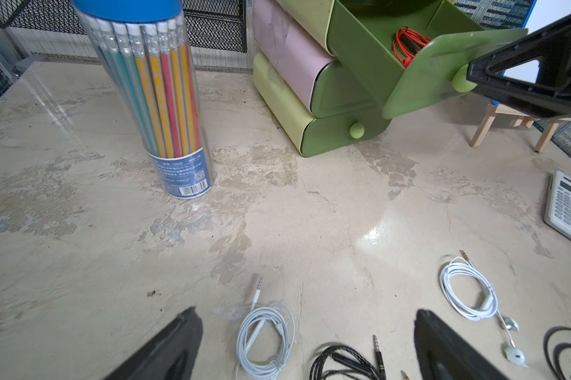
Which direction and how far sideways to align the fingertips with the pencil tub located at x=136, y=32?
Answer:
Left: 118 millimetres
Looking at the wrist feed, should the fingers be moved up or down to point at the pencil tub located at x=136, y=32?
Answer:
Up
Give the along-axis distance from the fingertip plane to the pencil tub located at x=136, y=32.
Answer:
121 millimetres
